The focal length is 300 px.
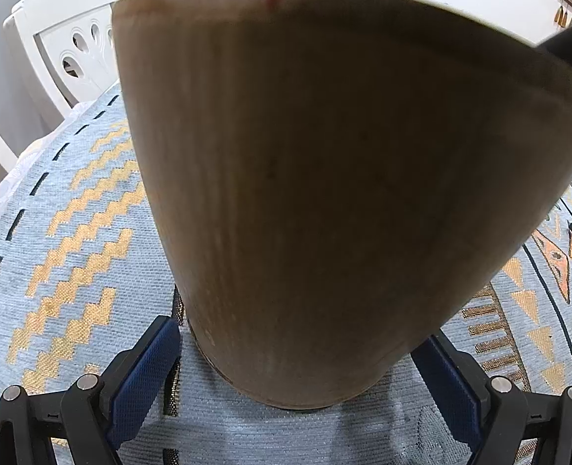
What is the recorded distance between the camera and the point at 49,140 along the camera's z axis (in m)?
0.22

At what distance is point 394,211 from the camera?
38 mm

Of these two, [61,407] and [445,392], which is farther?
[445,392]

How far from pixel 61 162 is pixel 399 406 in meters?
0.29

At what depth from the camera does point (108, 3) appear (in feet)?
1.35

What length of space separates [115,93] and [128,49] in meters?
0.36

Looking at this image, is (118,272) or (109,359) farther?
(118,272)

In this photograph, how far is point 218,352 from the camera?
87 millimetres

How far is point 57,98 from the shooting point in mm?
298

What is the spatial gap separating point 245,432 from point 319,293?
3.53 inches

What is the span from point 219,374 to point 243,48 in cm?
11.4

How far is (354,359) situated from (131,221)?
0.15 meters

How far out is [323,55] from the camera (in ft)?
0.09

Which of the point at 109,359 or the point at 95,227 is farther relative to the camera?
the point at 95,227

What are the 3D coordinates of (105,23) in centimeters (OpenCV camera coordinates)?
(-37.1, -42.6, 42.2)

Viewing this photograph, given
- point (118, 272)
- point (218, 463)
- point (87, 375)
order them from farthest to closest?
point (118, 272), point (218, 463), point (87, 375)

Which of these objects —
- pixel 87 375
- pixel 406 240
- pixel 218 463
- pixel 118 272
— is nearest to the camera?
pixel 406 240

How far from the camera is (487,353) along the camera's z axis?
119 millimetres

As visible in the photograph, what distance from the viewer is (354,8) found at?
0.03 meters

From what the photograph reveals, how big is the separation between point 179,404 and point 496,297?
174 mm

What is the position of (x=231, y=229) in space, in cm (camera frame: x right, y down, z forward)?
(-0.8, -0.1, 4.5)

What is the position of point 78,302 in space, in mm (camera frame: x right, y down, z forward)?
(-108, 36, 127)

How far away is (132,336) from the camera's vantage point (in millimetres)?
122
